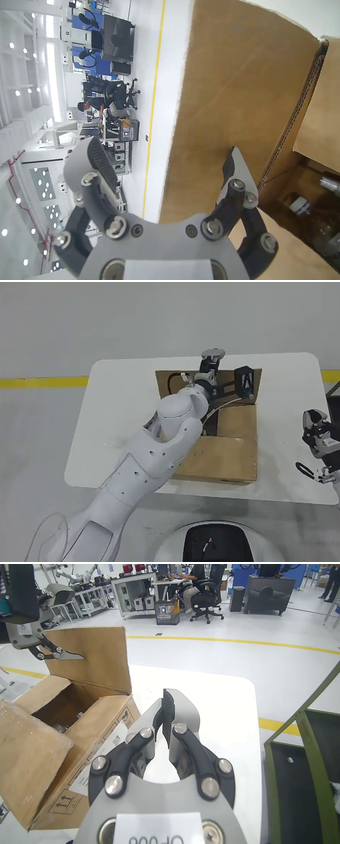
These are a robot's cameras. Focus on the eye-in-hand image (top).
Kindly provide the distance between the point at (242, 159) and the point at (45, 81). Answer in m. 7.69
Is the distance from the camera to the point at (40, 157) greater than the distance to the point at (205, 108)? Yes
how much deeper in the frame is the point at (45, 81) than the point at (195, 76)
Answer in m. 4.84
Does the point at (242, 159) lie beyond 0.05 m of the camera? Yes
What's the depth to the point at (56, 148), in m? 5.23
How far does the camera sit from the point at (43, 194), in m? 5.32
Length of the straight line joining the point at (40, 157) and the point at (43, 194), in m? 1.84
